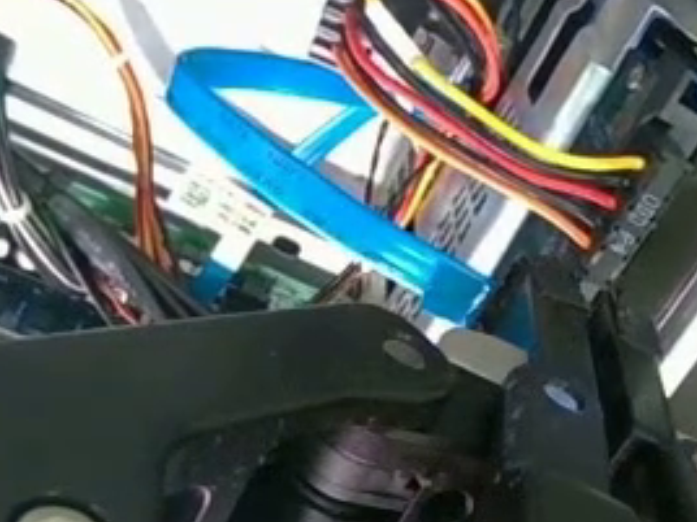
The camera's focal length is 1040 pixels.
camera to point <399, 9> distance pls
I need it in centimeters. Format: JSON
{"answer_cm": 17.3}
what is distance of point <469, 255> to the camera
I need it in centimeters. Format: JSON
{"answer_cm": 18.4}
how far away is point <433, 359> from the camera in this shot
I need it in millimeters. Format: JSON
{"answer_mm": 115}
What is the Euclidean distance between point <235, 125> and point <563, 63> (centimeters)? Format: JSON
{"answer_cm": 6.0}
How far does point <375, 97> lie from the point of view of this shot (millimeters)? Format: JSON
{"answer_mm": 170}
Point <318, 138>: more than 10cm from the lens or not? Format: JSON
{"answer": true}
